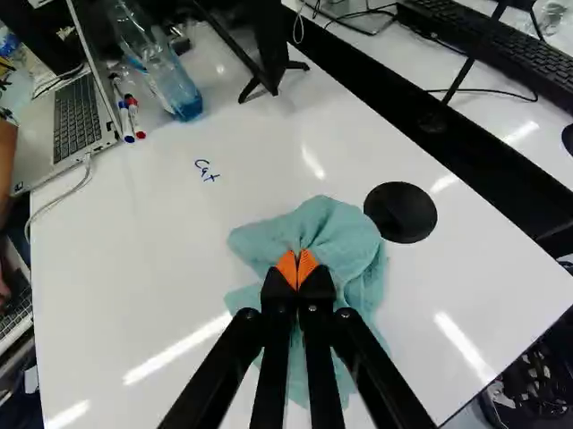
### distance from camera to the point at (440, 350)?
8.1 in

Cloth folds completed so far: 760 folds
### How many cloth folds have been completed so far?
So far, 760 folds have been completed.

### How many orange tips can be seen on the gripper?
There are two orange tips on the gripper.

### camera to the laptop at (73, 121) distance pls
16.7 in

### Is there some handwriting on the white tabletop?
Yes, in blue.

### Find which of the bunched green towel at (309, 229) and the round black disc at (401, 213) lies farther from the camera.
the round black disc

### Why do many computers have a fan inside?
The fan moves air through the computer to keep its parts from overheating.

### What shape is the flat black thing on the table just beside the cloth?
Round, like a disc.

